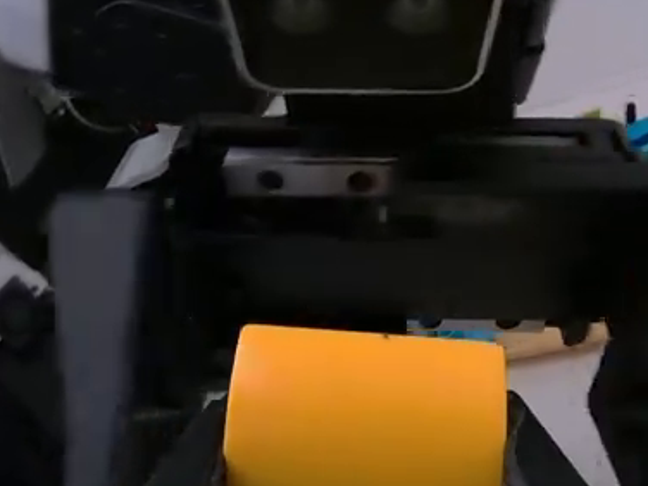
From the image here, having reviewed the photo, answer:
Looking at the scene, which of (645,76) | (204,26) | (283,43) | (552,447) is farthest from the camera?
(645,76)

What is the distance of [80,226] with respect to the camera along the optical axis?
0.408 feet

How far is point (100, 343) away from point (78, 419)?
0.040 feet

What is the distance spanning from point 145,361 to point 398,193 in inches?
2.28

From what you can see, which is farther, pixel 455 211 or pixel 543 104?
pixel 543 104

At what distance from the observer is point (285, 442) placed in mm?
78

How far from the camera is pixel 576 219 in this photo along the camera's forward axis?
0.134 m

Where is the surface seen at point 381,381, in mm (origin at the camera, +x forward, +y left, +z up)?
(79, -7, -16)

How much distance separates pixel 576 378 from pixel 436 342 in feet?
1.310

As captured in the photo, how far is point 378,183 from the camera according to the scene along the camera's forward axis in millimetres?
141

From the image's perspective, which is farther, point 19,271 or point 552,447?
point 19,271

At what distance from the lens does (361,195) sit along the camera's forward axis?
144 millimetres

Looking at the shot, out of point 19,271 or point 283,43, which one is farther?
point 19,271

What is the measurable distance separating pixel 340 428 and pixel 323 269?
0.080m

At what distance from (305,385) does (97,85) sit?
173 mm

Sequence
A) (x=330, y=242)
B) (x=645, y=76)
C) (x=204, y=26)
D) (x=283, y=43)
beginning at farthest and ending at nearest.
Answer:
(x=645, y=76)
(x=204, y=26)
(x=330, y=242)
(x=283, y=43)

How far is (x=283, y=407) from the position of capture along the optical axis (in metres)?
0.078

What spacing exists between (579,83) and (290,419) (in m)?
0.746

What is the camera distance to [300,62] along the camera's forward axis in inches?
4.26

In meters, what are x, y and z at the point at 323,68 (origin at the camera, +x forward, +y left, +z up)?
(0.109, 0.000, 0.029)

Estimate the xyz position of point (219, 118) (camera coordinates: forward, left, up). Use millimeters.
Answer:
(152, 23, 28)

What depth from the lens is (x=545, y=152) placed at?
13.7 centimetres

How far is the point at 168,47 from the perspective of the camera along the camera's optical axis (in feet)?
0.668
